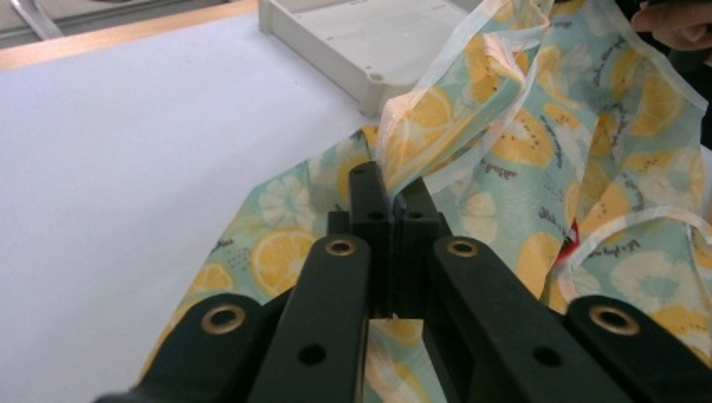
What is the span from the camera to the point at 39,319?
18.6 centimetres

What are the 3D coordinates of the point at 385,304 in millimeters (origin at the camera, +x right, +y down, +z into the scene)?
(7, 26, 93)

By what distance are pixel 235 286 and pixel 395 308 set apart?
12.4cm

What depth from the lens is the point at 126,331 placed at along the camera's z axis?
0.191 metres

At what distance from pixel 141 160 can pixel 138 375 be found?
14.9 cm

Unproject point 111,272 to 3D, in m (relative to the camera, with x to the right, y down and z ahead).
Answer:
(-0.141, 0.041, 0.208)

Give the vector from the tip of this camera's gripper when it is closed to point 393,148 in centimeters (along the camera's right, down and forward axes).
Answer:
(0.8, -1.3, 1.6)

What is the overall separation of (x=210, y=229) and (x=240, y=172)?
0.054m

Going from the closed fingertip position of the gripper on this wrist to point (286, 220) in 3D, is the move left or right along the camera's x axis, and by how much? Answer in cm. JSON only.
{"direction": "left", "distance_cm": 4.8}

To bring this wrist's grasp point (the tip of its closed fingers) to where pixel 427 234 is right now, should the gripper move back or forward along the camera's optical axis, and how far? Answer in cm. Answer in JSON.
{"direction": "back", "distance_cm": 2.0}

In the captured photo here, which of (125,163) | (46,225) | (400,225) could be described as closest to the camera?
(400,225)

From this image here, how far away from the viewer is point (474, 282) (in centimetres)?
6.7

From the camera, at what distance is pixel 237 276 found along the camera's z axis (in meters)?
0.197

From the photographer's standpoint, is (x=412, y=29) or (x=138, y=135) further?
(x=412, y=29)

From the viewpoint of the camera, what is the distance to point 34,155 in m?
0.244

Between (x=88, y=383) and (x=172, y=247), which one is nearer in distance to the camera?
(x=88, y=383)

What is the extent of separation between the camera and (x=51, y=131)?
0.259m

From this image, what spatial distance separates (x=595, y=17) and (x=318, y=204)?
217mm

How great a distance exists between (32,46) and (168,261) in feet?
0.868

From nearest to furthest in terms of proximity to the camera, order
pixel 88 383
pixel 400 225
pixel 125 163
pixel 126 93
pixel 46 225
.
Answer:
pixel 400 225, pixel 88 383, pixel 46 225, pixel 125 163, pixel 126 93

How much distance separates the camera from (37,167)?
0.786 ft

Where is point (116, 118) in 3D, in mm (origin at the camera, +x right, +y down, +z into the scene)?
(-185, -65, 280)

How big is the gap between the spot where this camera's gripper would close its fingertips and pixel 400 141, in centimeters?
2.5

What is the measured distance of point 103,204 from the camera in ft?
0.766

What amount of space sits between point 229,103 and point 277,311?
0.286 meters

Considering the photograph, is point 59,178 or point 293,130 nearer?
point 59,178

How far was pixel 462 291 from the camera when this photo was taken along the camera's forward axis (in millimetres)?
64
